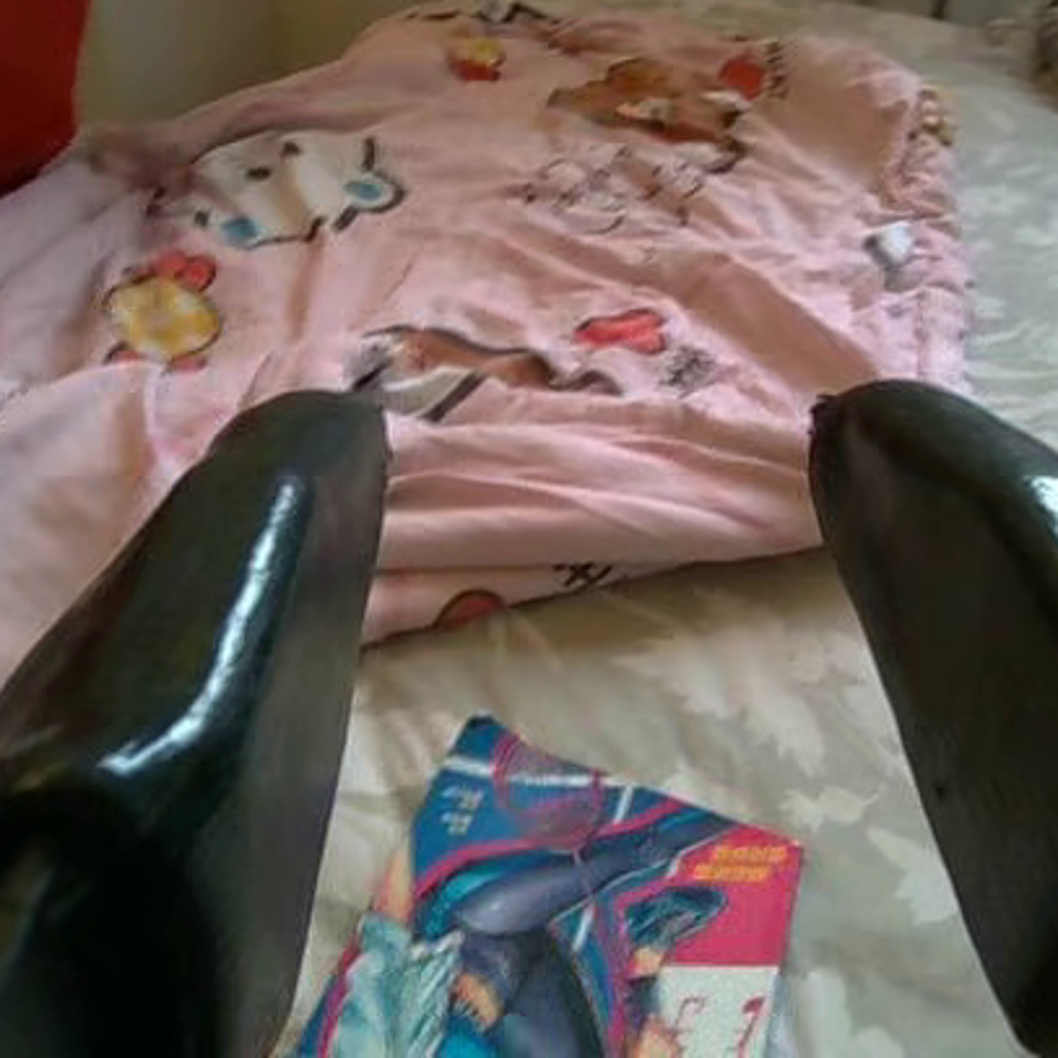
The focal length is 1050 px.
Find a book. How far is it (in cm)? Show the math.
Pixel: (565, 916)
Edge pixels: (383, 886), (796, 886)
Size in pixels = 796 - 383 = 413 px
True size: about 15.4 cm
Depth = focal length * true size / size in pixels = 1050 * 15.4 / 413 = 39.2 cm
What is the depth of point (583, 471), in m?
0.512
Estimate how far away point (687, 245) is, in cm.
74.9
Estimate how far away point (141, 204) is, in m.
0.784
